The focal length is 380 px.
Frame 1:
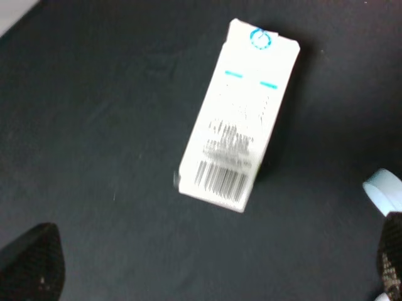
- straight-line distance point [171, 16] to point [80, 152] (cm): 11.8
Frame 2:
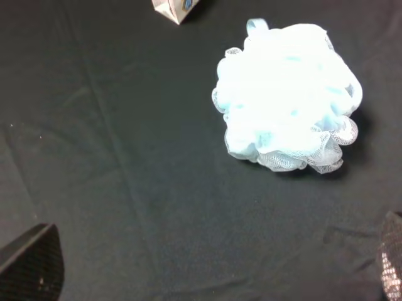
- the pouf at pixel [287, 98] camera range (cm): 32.9
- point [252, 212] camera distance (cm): 39.0
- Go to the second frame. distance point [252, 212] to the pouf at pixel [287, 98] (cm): 12.7
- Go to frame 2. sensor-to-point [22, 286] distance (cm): 9.8
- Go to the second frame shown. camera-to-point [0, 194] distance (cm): 41.0
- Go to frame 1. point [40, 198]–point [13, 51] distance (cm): 10.9
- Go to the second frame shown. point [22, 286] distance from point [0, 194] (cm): 35.5
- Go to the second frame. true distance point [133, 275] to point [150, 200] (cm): 7.6
